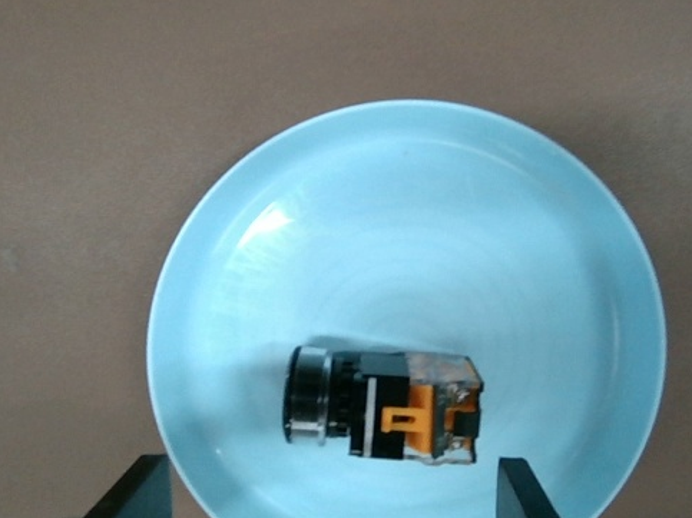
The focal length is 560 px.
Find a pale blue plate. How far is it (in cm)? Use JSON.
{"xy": [426, 225], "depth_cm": 20.3}
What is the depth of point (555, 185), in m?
0.195
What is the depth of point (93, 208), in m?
0.208
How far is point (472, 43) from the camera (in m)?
0.201
